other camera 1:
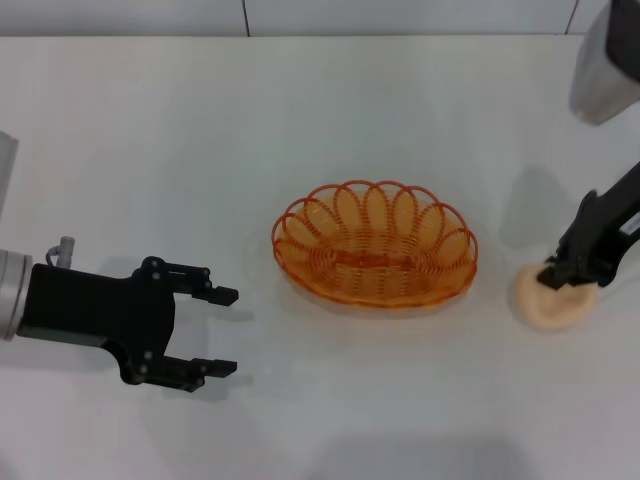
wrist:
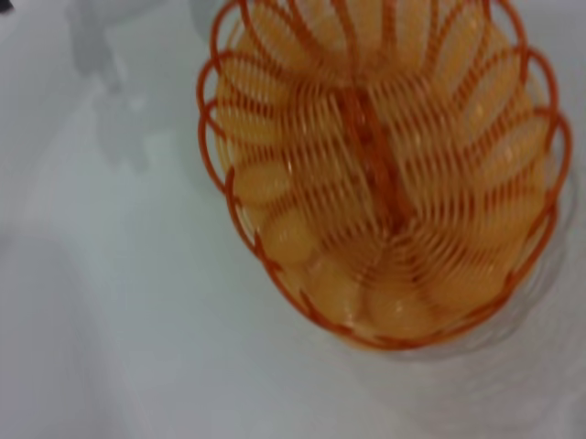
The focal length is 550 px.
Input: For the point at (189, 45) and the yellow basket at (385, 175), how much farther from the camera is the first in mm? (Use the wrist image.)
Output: 70
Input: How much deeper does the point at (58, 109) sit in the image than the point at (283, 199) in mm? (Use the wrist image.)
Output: 77
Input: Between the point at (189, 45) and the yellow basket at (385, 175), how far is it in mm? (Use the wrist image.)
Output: 150
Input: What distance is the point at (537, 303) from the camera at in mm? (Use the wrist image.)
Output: 249
